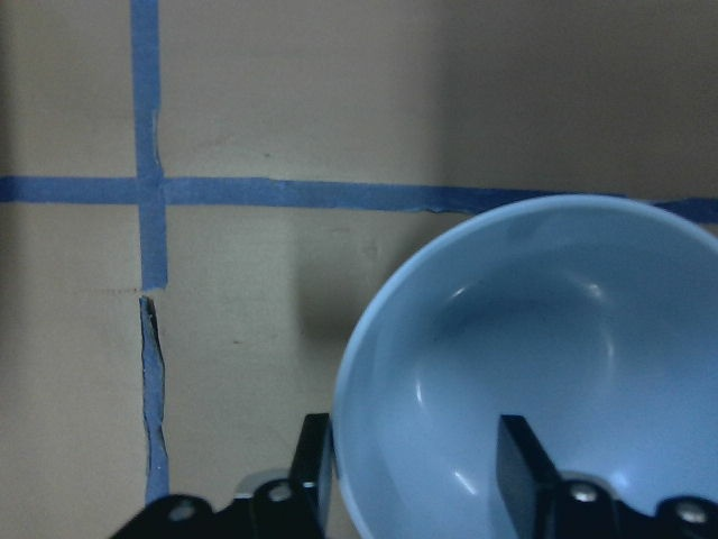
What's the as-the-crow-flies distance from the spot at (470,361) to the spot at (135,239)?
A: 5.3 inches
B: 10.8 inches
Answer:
A
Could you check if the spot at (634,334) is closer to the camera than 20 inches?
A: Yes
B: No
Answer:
A
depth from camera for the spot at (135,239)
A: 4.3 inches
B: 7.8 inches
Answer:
B
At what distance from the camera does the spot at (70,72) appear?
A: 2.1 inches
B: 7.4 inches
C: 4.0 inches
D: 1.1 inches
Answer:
B
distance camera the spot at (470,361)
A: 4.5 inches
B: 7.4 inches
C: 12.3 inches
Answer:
B
